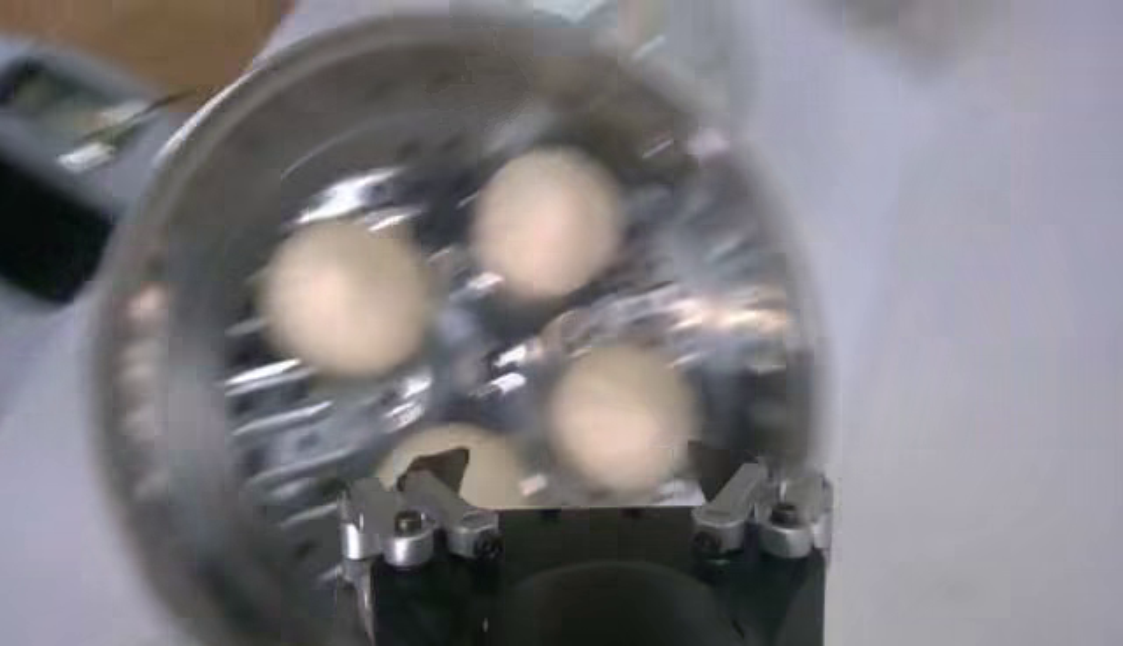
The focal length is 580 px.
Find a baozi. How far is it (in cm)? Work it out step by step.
Location: (548, 220)
Edges: (490, 269), (604, 176)
Span in the image = √((604 − 490)² + (269 − 176)²) = 147 px
Real span ≈ 8.0 cm
Depth = focal length × real span ÷ span in the image = 580 × 8.0 ÷ 147 = 31.6 cm
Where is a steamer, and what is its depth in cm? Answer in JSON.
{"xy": [160, 299], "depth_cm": 23.2}
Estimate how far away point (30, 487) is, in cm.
35.6
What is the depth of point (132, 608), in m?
0.359
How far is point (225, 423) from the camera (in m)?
0.264
